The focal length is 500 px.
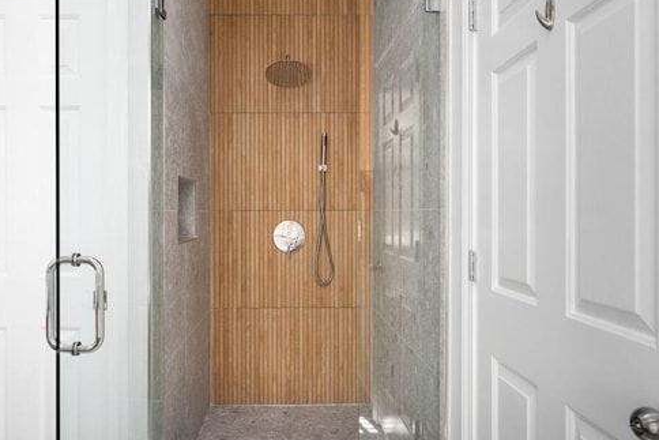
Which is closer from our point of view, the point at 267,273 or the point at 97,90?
the point at 97,90

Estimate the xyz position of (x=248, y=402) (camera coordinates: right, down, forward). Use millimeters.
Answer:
(-494, 1107, 2990)

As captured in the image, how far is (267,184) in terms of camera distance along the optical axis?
9.88 ft

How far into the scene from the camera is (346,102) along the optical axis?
10.0 feet

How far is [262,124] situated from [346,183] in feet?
2.05

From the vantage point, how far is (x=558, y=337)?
3.67 ft

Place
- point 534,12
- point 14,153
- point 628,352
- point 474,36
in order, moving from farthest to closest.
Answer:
point 14,153, point 474,36, point 534,12, point 628,352

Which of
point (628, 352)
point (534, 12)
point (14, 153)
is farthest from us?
point (14, 153)

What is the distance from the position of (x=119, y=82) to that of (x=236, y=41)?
183cm

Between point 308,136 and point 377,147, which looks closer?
point 377,147

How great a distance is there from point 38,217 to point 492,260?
1.67m

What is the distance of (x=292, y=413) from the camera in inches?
114

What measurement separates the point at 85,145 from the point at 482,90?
3.61ft

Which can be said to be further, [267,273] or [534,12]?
[267,273]

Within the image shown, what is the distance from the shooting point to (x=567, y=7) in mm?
1088

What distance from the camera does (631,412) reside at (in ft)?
2.90

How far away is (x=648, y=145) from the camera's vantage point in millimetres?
853

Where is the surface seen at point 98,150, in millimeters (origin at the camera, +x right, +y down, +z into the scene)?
(-585, -176, 1230)

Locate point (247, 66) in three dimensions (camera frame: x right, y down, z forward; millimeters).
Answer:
(-499, -923, 2995)

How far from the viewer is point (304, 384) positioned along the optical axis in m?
3.02

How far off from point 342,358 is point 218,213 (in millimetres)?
1161

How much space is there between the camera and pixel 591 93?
1000mm

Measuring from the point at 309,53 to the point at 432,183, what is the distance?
5.53 ft
